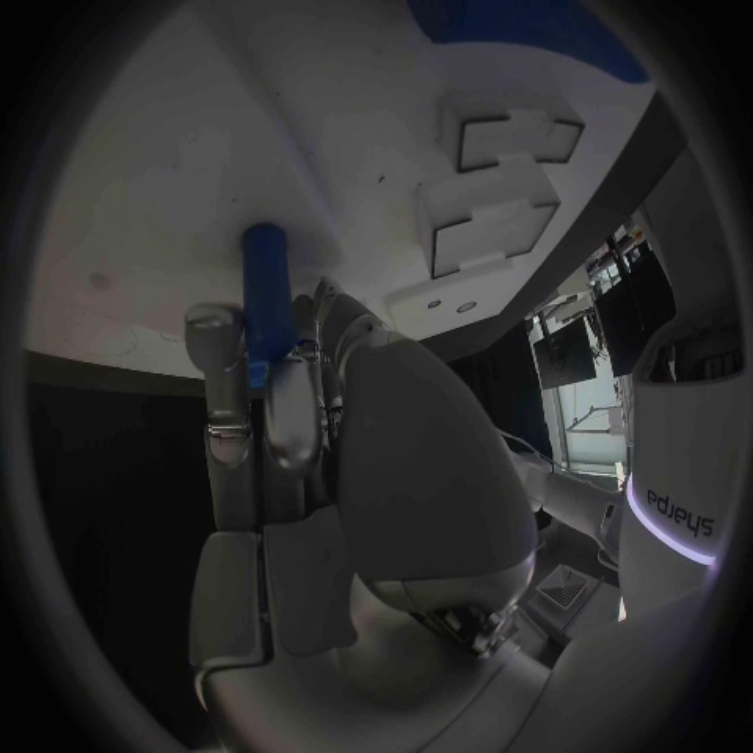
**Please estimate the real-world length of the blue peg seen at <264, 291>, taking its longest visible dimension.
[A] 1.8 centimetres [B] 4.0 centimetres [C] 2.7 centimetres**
B

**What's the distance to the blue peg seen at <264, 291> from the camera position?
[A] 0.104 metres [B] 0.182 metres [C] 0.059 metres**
C

